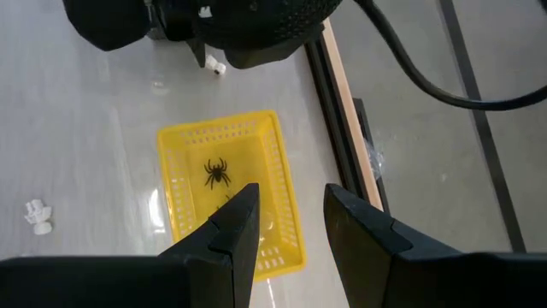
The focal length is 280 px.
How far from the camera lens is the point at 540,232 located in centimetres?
134.0

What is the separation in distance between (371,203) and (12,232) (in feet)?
1.23

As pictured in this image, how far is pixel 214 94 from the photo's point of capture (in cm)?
31.9

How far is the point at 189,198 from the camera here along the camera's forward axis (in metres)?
0.29

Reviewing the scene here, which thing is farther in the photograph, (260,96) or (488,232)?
(488,232)

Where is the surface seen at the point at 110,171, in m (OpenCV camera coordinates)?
(-0.170, 0.020, 0.292)

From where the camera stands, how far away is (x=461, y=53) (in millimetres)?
1394

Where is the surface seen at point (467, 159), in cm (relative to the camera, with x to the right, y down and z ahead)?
(93.5, 3.2, 132.0)

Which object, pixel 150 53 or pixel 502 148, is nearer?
pixel 150 53

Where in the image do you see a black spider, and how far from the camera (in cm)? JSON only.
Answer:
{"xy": [216, 174], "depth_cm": 30.3}

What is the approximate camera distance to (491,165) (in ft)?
4.40

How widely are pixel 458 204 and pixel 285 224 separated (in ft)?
4.33

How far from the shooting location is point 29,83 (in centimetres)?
29.0

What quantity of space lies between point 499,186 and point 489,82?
528 mm

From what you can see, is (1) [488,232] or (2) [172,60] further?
(1) [488,232]

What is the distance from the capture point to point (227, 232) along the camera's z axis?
68mm

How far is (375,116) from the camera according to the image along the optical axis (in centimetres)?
126.3

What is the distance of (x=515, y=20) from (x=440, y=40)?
0.50 metres
